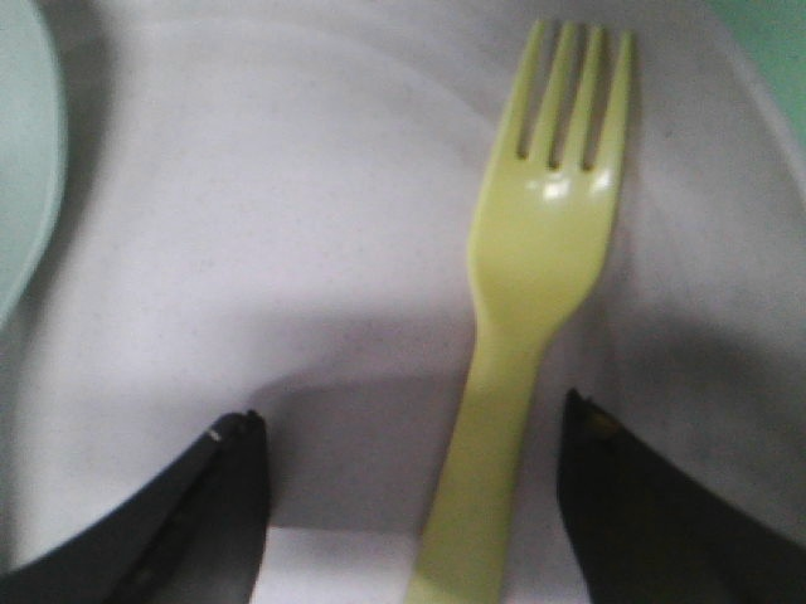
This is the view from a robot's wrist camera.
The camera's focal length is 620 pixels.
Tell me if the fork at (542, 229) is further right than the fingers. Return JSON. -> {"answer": true}
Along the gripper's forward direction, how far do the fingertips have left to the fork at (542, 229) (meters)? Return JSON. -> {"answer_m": 0.014}
